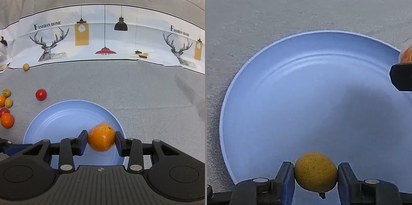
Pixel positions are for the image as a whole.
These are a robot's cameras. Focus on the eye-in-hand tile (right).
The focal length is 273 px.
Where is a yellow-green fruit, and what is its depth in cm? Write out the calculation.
Position in the image: (316, 176)
Opposite edges: (299, 157), (332, 189)
Span in the image = sqrt((332 - 299)^2 + (189 - 157)^2) = 46 px
Physical span: about 2.5 cm
Distance = focal length * physical span / span in the image = 273 * 2.5 / 46 = 14.8 cm
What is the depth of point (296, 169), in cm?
14.3
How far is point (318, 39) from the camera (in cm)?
26.1
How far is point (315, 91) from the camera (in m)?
0.247
